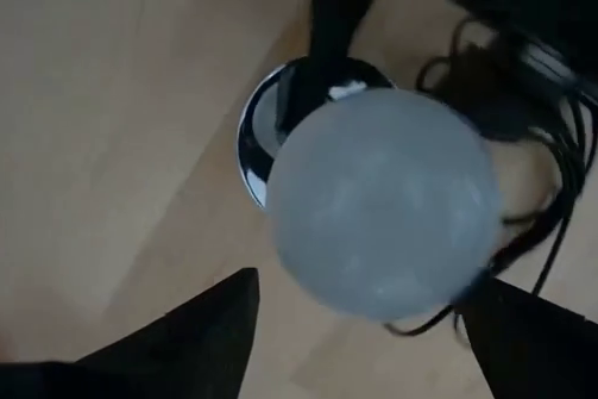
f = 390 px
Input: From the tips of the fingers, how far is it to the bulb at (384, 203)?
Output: about 30 millimetres
